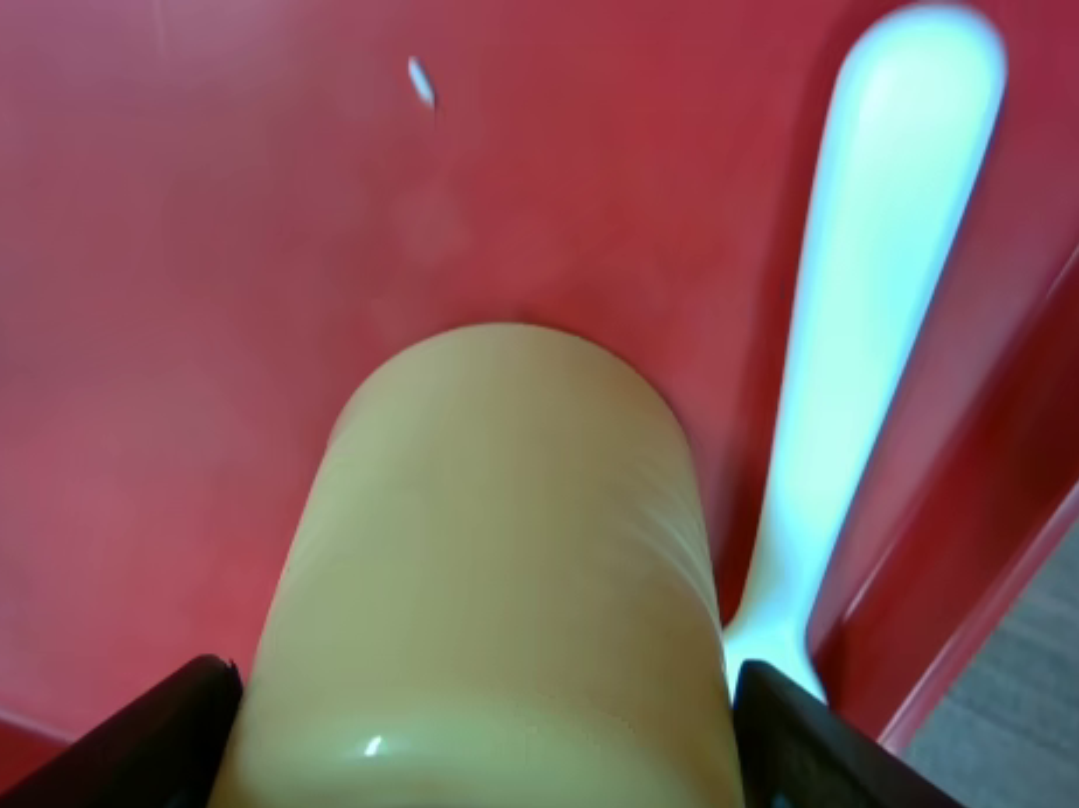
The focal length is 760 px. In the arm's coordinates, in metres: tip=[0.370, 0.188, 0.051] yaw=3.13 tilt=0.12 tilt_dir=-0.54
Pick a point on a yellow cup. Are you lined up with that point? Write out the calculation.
Yellow cup: at (489, 699)
Where the gripper would land: (510, 485)
Offset right in the picture ≈ 0.004 m
Offset up in the picture ≈ 0.020 m, after correcting for the viewing angle (in raw pixels, the point is below the landing spot)
Picture right, in the arm's axes = (cos(yaw), sin(yaw)) = (cos(3.13), sin(3.13)) = (-1.000, 0.012)
Picture up, in the arm's axes = (-sin(yaw), cos(yaw)) = (-0.012, -1.000)
Move = offset right × picture right + offset up × picture up = 0.004 × (-1.000, 0.012) + 0.020 × (-0.012, -1.000) = (-0.004, -0.020) m
Goal = tip + move = (0.370, 0.188) + (-0.004, -0.020) = (0.366, 0.168) m
Distance to move = √((-0.004)² + (-0.020)²) = 0.02040 m
Lined up (within 0.02 m)? 0.02040 ≥ 0.02, so no
